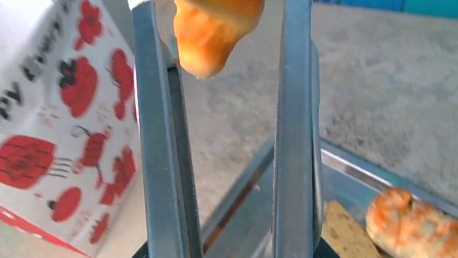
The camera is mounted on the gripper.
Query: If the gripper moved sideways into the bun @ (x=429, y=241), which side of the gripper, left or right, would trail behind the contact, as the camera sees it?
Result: left
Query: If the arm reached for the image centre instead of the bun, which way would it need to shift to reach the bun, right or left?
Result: right
